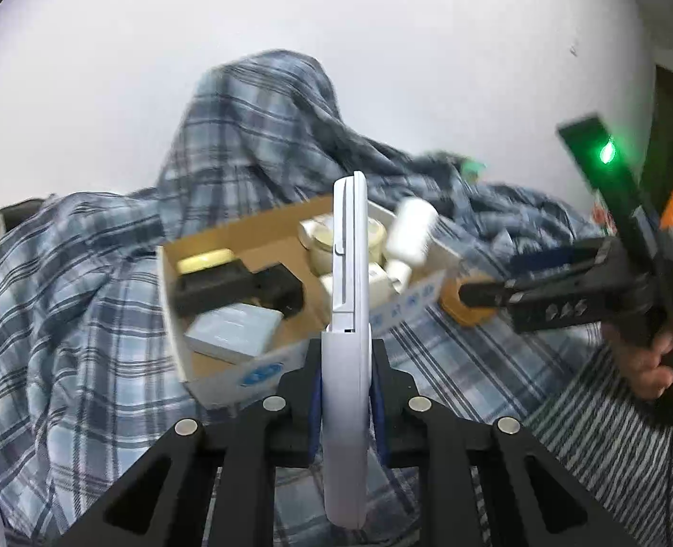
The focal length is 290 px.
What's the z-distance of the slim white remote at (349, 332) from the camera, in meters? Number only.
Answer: 0.093
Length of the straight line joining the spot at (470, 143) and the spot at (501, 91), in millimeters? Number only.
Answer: 193
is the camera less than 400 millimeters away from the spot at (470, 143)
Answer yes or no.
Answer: no
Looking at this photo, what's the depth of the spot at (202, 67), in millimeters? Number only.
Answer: 333
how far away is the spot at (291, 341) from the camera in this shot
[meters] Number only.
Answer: 0.222
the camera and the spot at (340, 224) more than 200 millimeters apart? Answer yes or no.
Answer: no
